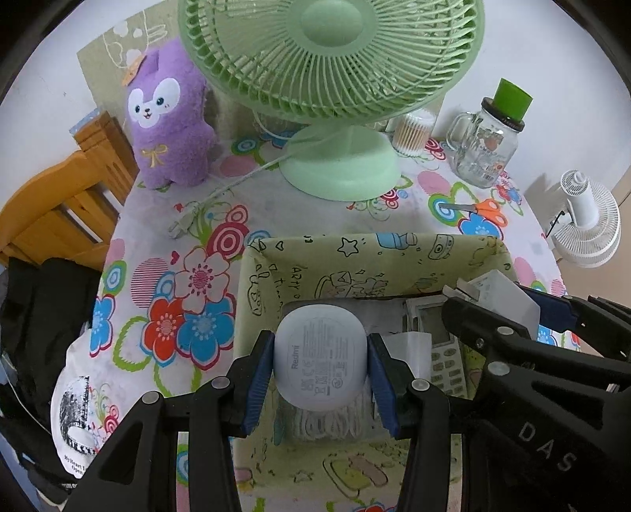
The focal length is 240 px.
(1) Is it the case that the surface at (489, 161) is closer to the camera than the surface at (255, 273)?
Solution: no
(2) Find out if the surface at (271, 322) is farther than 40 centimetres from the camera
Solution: no
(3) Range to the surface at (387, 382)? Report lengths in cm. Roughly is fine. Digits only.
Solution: 8
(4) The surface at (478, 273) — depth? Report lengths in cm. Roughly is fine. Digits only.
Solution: 18
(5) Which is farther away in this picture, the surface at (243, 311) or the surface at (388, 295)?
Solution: surface at (388, 295)
